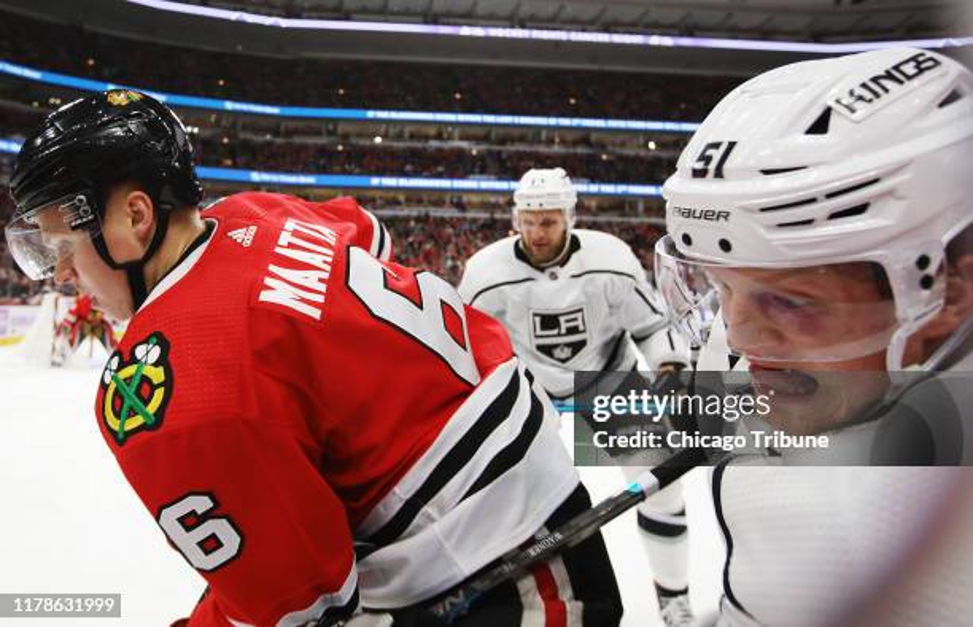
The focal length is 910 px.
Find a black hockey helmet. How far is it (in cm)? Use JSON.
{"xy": [105, 153], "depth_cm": 144.9}
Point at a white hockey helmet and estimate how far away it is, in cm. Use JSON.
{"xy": [546, 193], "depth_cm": 328.0}
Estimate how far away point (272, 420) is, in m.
1.251
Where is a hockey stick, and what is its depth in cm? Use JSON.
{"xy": [566, 535], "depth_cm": 146.6}
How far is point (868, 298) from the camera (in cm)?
110.2
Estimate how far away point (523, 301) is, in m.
3.371
